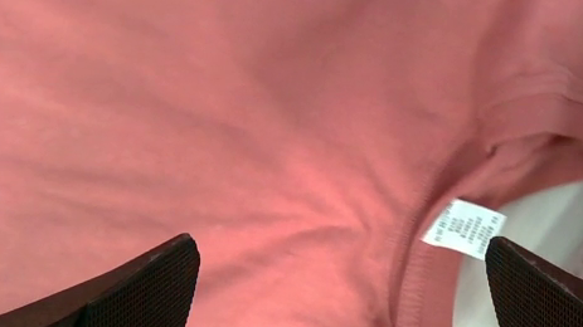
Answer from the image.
the white label ahead of fingertips along the gripper's axis (metres) = 0.060
the white label lateral offset from the fingertips (metres; count right as positive) = 0.061
lateral gap from the jaws to the pink shirt at 272,72 (metres; count right as positive) = -0.032
the pink shirt at 272,72 forward offset from the fingertips along the gripper's axis (metres) = 0.103
